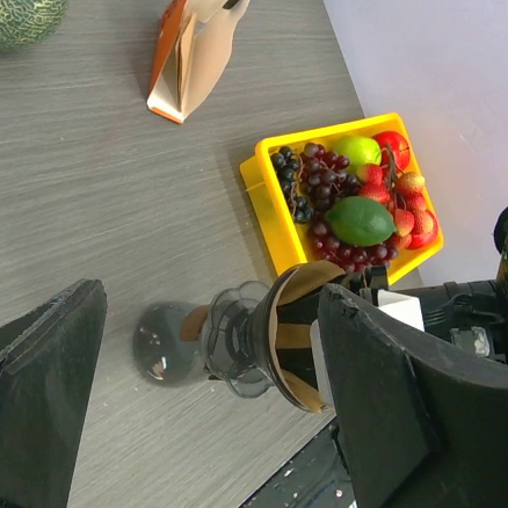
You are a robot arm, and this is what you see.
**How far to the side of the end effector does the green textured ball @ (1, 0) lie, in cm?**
From here, 16.7 cm left.

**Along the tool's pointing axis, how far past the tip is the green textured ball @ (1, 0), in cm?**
Around 28.7 cm to go.

